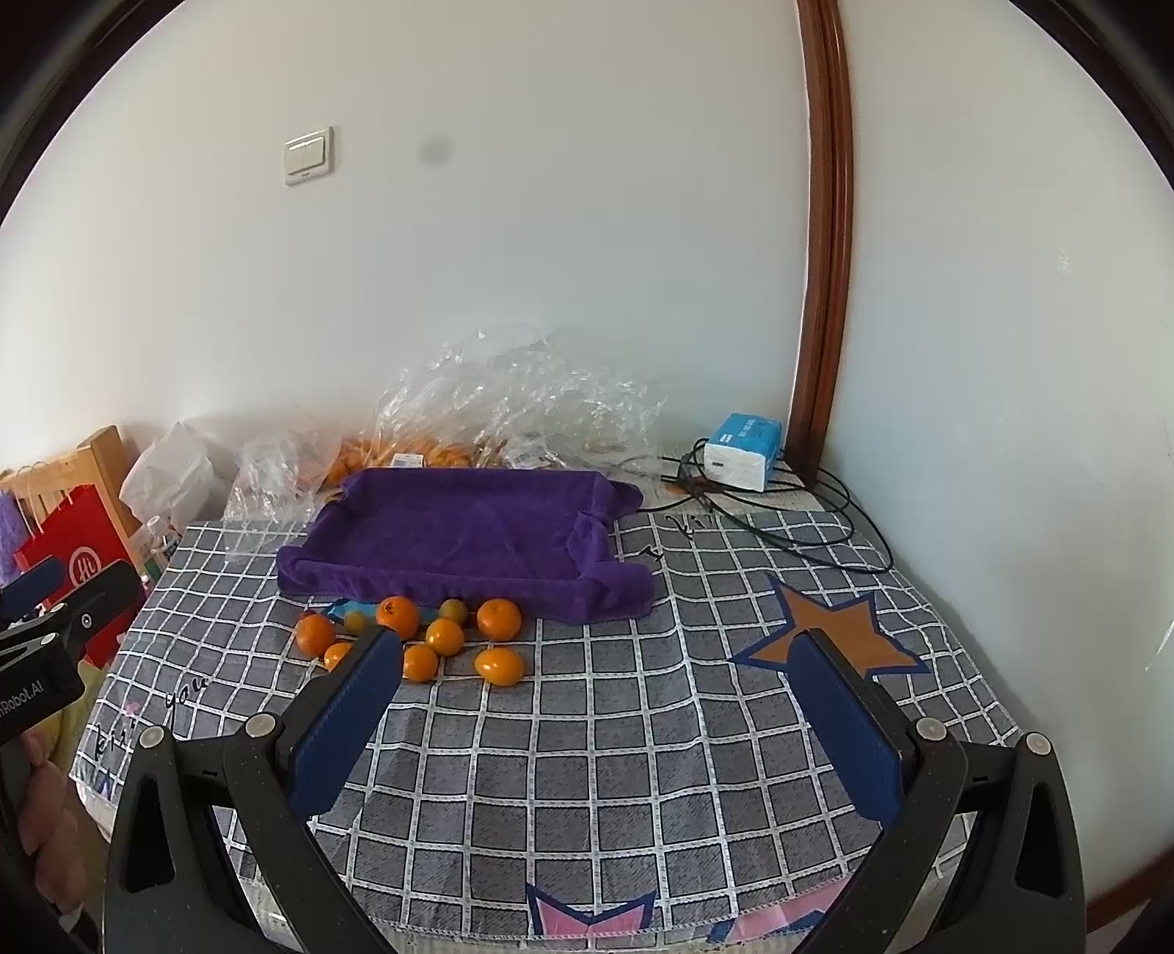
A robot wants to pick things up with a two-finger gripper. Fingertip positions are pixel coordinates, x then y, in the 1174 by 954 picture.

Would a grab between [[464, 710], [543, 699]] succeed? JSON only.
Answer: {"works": false, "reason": "misses"}

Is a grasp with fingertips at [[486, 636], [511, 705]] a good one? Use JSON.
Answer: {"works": false, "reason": "blocked"}

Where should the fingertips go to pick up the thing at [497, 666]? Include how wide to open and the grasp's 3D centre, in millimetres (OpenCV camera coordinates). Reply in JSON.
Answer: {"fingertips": [[462, 673], [536, 663]], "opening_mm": 62, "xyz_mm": [-79, 138, 349]}

